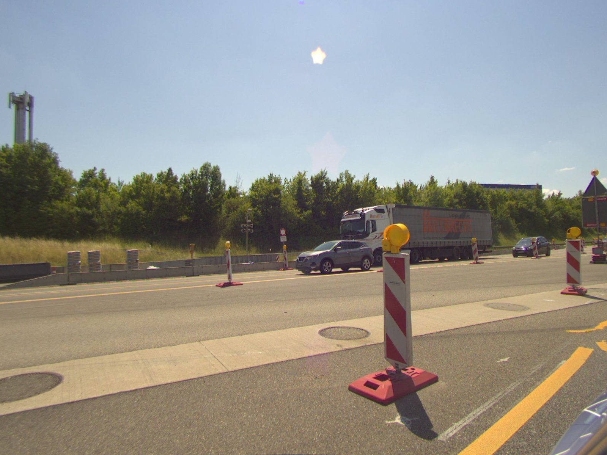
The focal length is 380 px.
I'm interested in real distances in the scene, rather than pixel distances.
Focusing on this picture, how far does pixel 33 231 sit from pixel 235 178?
82.4ft

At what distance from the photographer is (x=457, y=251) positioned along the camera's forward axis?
2997 centimetres

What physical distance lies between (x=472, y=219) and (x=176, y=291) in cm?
2704

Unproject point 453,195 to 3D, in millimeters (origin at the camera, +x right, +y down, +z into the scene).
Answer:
(25309, -5210, 64067)

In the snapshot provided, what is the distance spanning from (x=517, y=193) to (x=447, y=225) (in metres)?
60.2

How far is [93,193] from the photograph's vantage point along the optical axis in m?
45.6

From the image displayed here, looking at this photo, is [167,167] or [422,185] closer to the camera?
[167,167]

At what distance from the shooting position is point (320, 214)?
2196 inches

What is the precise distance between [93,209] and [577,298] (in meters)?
47.4

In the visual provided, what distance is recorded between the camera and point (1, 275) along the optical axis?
2148 cm

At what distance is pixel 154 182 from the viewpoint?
49.9 m

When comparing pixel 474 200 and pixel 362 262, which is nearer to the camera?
pixel 362 262

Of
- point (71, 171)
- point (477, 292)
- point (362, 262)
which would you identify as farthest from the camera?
point (71, 171)

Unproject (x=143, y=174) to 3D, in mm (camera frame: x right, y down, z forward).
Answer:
(-21866, -6915, 50906)

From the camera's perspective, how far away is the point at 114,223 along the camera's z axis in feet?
152

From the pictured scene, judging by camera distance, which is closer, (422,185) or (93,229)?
(93,229)

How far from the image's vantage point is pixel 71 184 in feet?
167

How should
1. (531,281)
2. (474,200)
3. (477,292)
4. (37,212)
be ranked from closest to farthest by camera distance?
(477,292) → (531,281) → (37,212) → (474,200)

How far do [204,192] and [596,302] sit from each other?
48.8 meters

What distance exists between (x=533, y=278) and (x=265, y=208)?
45.4m

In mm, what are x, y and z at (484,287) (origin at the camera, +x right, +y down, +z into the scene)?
(4991, 1592, 10564)

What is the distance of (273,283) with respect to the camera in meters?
13.4

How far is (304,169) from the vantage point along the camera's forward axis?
59.1 meters
